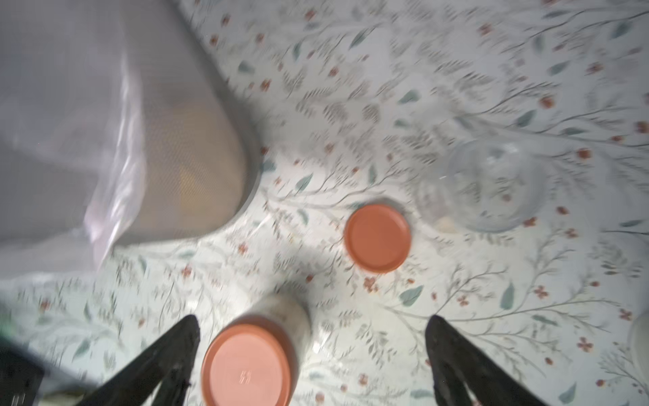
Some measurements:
grip width for the lid at column 377, row 230: 8.1 cm
the lid at column 377, row 230 vs the jar at column 255, row 353 closest: The jar
distance the jar at column 255, row 353 to the lid at column 377, row 230: 18.2 cm
